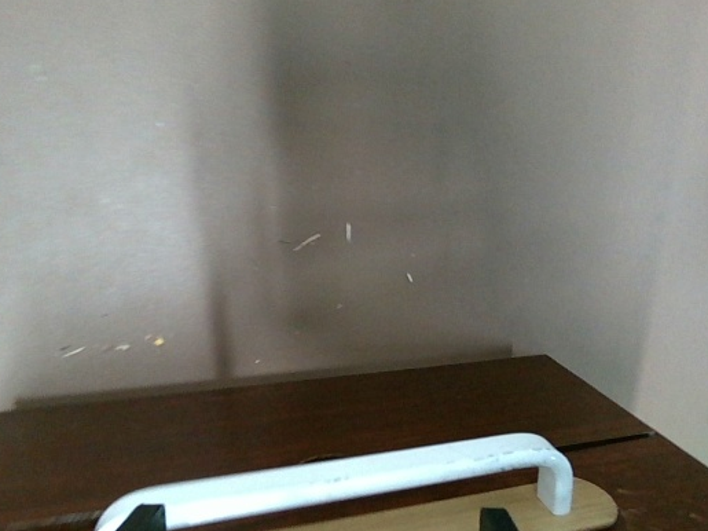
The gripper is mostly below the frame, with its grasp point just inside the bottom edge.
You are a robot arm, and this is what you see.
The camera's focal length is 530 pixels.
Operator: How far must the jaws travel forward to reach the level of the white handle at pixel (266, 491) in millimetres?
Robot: 12
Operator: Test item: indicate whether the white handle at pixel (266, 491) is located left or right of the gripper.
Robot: left
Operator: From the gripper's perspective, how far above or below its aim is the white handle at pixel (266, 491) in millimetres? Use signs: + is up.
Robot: 5
